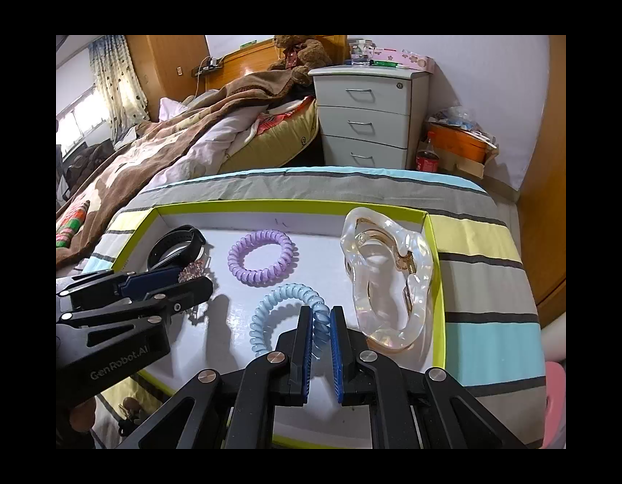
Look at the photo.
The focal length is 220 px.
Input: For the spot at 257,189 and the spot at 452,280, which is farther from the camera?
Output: The spot at 257,189.
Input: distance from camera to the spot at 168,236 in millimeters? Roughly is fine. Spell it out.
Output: One hundred ninety-eight millimetres.
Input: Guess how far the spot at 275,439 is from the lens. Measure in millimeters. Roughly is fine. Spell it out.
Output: Seventy-three millimetres.
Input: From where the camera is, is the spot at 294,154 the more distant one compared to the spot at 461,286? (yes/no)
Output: Yes.
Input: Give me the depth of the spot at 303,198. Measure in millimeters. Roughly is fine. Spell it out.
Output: Two hundred twenty-five millimetres.
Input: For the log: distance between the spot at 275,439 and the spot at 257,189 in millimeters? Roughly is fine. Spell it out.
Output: Two hundred thirty-six millimetres.
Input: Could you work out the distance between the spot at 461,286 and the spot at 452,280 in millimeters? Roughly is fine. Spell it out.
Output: Eight millimetres.
